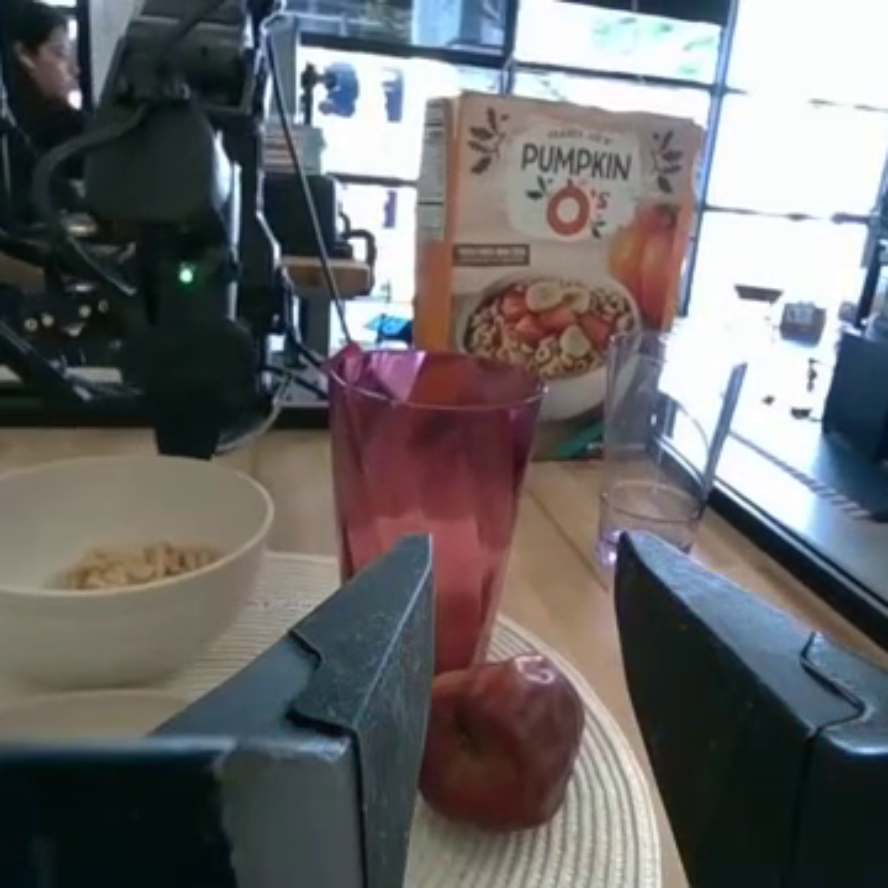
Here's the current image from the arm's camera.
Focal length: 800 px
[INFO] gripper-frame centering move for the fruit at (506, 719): 2 mm right; 104 mm down.
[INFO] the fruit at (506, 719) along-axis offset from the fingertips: 97 mm.
